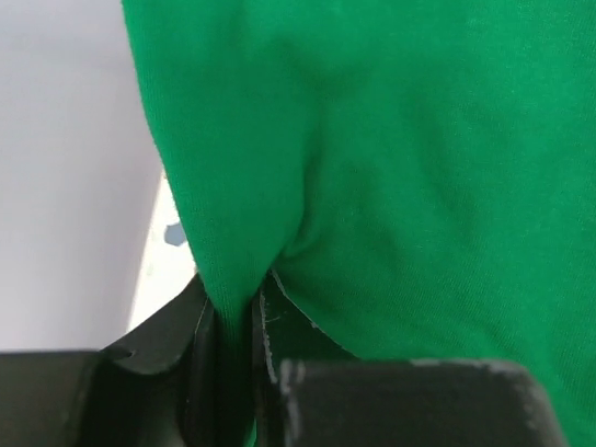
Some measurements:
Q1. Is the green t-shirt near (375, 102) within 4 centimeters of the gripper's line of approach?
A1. No.

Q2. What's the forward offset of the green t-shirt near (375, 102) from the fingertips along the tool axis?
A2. 1.9 inches or so.

